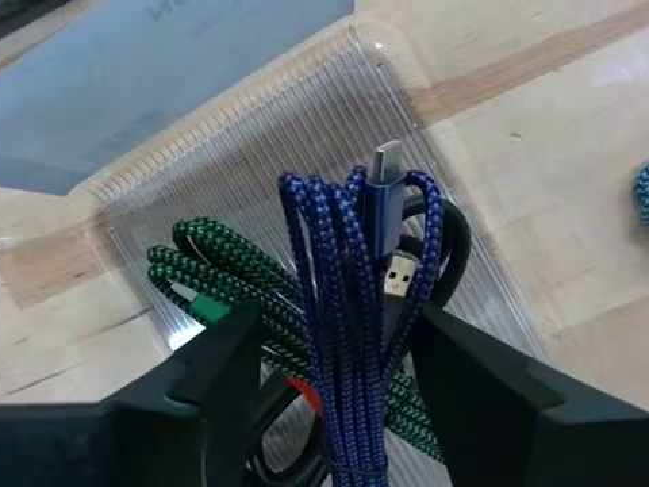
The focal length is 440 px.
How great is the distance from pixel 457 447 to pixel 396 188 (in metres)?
0.055

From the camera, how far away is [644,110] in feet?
0.507

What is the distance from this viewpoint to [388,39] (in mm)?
154

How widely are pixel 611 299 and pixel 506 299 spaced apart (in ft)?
0.124

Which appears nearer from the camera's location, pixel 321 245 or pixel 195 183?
pixel 321 245

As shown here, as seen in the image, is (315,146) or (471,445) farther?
(315,146)

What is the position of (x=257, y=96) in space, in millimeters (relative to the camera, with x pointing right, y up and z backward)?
(-24, 53, -157)

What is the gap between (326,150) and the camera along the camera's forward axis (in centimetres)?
15.8

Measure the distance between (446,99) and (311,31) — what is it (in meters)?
0.053

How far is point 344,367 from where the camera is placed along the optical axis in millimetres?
108

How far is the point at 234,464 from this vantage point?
0.079m

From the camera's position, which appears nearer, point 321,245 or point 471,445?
point 471,445

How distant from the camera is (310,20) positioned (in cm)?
14.9

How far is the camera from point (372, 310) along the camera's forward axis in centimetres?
10.5

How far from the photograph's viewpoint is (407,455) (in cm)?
17.0

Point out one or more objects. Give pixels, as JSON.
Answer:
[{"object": "green cable", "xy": [226, 280]}, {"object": "purple cable", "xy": [345, 291]}]

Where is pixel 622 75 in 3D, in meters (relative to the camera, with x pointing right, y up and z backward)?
(0.102, 0.058, -0.153)

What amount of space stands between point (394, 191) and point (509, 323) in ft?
0.299
